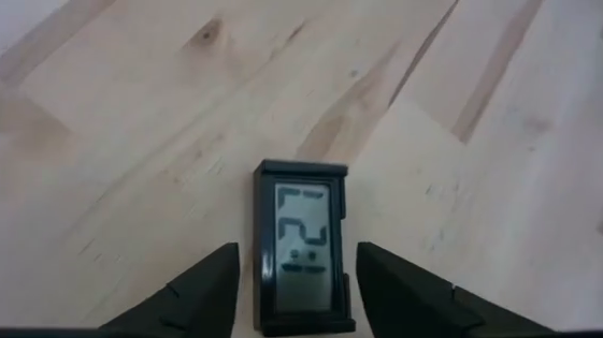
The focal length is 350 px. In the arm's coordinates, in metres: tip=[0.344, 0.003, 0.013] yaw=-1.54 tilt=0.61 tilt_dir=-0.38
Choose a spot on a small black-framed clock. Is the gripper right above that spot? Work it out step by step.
Small black-framed clock: pixel (304, 247)
Where the gripper would land: (282, 256)
Error right in the image ≈ 0.008 m
Error up in the image ≈ 0.004 m
Image right, in the arm's axes = (cos(yaw), sin(yaw)) = (cos(-1.54), sin(-1.54)) = (0.031, -1.000)
Image up, in the arm's axes = (-sin(yaw), cos(yaw)) = (1.000, 0.031)
Move = error right × image right + error up × image up = 0.008 × (0.031, -1.000) + 0.004 × (1.000, 0.031) = (0.004, -0.008) m
New position = tip + move = (0.344, 0.003) + (0.004, -0.008) = (0.348, -0.005) m
Length of the move = √(0.004² + (-0.008)²) = 0.009 m
Lined up (within 0.02 m)? 0.009 < 0.02, so yes
